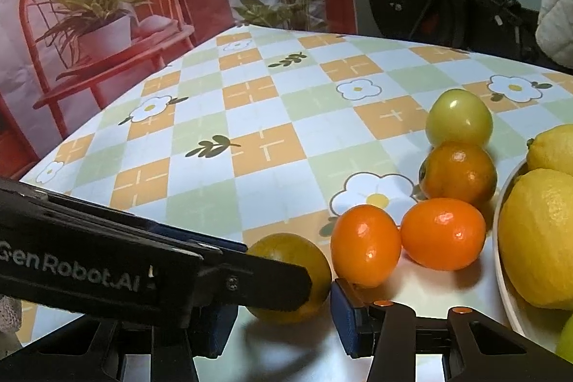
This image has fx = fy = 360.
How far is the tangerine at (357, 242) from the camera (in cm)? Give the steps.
True size ≈ 3.5 cm
Opposite edges: (331, 233), (399, 257)
Size in the image = √((399 - 331)² + (257 - 233)²) = 72 px
Depth = focal length · true size / size in the image = 360 · 3.5 / 72 = 17.5 cm
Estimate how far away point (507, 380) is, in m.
0.052
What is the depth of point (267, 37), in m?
0.483
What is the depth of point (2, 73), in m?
0.638
